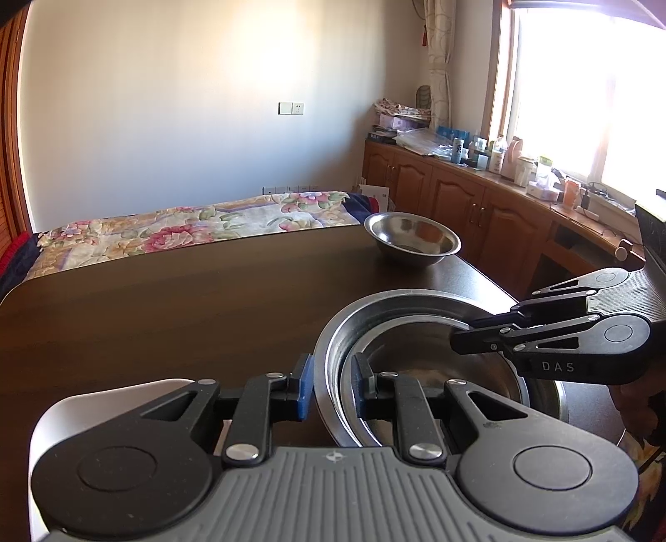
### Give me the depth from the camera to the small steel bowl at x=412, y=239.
Approximately 45.9 centimetres

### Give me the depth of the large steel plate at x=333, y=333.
Approximately 19.3 centimetres

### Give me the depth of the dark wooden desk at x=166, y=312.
Approximately 28.6 centimetres

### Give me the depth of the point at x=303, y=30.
Approximately 154.8 centimetres

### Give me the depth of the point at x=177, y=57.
Approximately 133.6 centimetres

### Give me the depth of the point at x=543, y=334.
Approximately 15.4 centimetres

